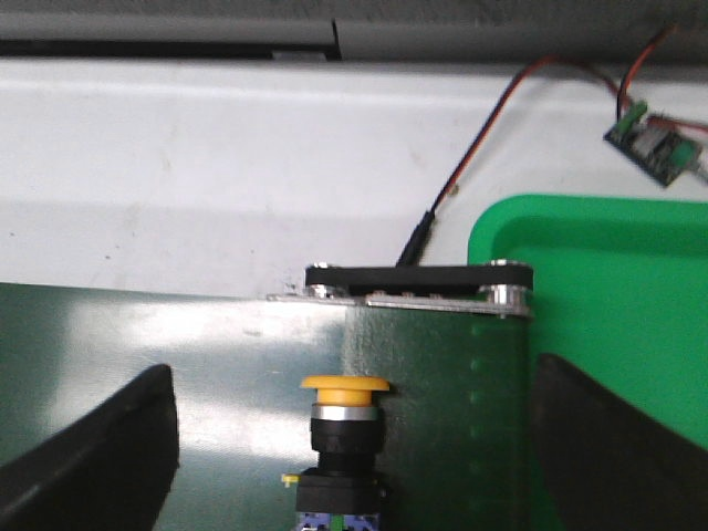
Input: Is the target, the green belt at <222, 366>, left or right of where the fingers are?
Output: Going by the photo, left.
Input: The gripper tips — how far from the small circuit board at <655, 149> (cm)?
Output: The small circuit board at <655, 149> is 30.4 cm away.
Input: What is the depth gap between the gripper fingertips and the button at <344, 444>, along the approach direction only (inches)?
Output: 3.4 in from the fingertips.
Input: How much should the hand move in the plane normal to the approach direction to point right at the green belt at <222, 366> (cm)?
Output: The alignment correction needed for the green belt at <222, 366> in gripper coordinates is 6.4 cm to the left and 7.1 cm down.
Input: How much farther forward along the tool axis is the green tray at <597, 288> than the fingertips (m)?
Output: Estimated 0.196 m.
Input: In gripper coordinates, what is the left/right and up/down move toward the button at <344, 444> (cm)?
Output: To line the gripper up with the button at <344, 444> in its own frame, it should move 0.6 cm to the left and 8.2 cm down.
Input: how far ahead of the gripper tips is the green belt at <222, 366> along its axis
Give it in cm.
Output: Approx. 12.5 cm.
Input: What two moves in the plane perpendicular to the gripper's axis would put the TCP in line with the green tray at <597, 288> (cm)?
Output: The sideways and vertical offset from the gripper's axis to the green tray at <597, 288> is 14.0 cm to the right and 6.1 cm down.
